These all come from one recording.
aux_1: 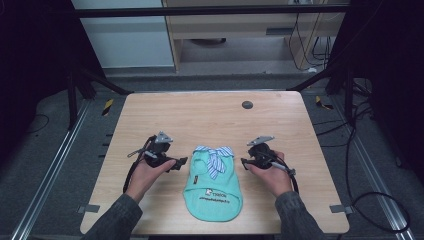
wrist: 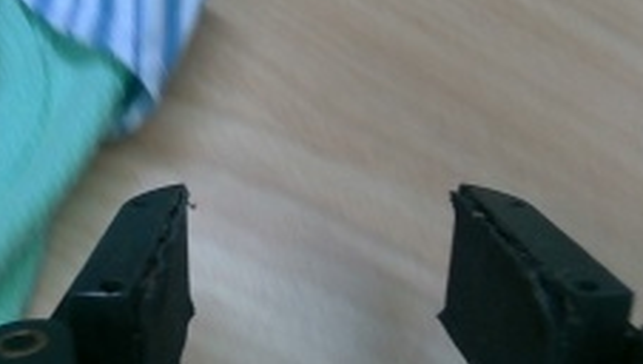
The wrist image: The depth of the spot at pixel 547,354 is 7.3 cm.
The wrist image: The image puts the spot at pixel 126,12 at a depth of 13.0 cm.
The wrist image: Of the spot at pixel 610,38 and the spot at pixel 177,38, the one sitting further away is the spot at pixel 610,38.
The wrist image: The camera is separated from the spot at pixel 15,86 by 13.5 cm.
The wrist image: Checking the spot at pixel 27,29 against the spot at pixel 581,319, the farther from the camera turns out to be the spot at pixel 27,29.
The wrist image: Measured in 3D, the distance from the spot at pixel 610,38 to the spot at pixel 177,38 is 11.1 cm.
